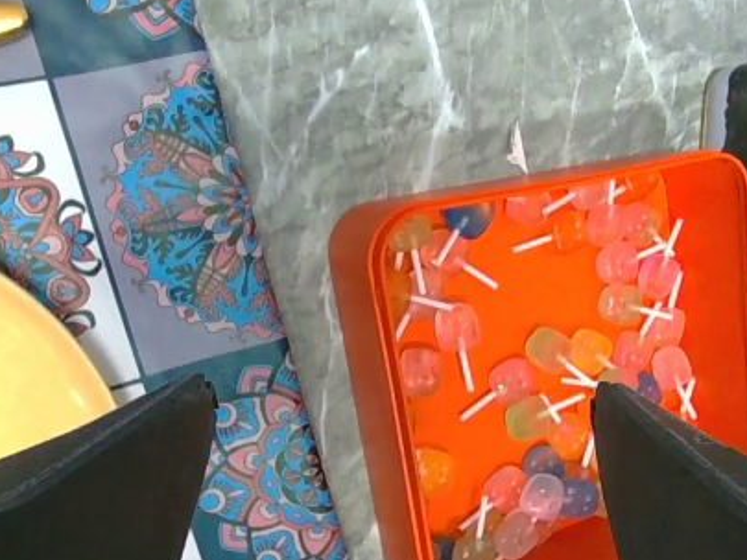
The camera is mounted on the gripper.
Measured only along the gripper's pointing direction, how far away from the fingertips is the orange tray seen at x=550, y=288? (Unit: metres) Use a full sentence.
The along-axis distance from the fingertips to the orange tray seen at x=550, y=288 works out to 0.152 m.

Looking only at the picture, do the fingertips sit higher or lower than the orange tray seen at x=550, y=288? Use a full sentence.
The fingertips are lower in the picture.

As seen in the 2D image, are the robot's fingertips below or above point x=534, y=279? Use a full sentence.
The robot's fingertips appear below point x=534, y=279 in the 2D image.

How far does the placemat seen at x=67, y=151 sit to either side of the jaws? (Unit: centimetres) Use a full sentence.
Measured left/right from the fingertips, the placemat seen at x=67, y=151 sits 12.8 cm to the left.

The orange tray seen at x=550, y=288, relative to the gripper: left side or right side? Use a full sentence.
In the photo, the orange tray seen at x=550, y=288 is found to the right of the gripper.

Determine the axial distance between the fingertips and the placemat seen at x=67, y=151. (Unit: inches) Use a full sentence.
The along-axis distance from the fingertips to the placemat seen at x=67, y=151 works out to 5.0 in.

